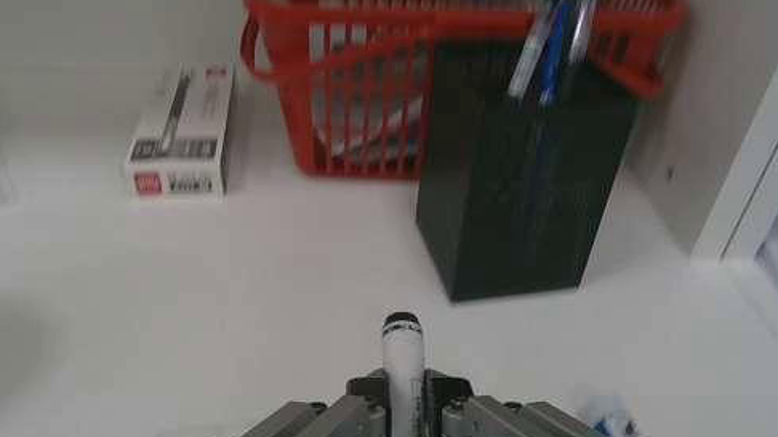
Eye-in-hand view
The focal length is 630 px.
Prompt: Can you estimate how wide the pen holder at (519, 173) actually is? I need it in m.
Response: ~0.09 m

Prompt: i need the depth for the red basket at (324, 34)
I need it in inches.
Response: ~13 in

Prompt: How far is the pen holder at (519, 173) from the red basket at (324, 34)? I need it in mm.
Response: ~129 mm

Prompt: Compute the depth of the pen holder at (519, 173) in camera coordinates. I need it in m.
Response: ~0.27 m

